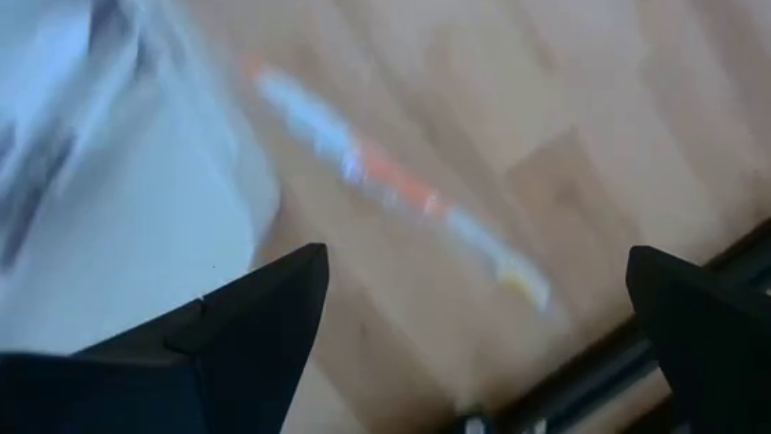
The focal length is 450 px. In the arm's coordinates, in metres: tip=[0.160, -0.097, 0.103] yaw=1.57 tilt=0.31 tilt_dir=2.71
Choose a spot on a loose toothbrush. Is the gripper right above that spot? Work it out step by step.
Loose toothbrush: pixel (395, 190)
Going straight down, the gripper lands at: (427, 205)
Error right in the image ≈ -0.016 m
Error up in the image ≈ 0.007 m
Image right, in the arm's axes = (cos(yaw), sin(yaw)) = (cos(1.57), sin(1.57)) = (0.001, 1.000)
Image up, in the arm's axes = (-sin(yaw), cos(yaw)) = (-1.000, 0.001)
Move = error right * image right + error up * image up = -0.016 * (0.001, 1.000) + 0.007 * (-1.000, 0.001) = (-0.007, -0.016) m
Goal = tip + move = (0.160, -0.097) + (-0.007, -0.016) = (0.153, -0.113) m
Distance to move = sqrt((-0.007)^2 + (-0.016)^2) = 0.017 m
Lined up (within 0.02 m)? 0.017 < 0.02, so yes
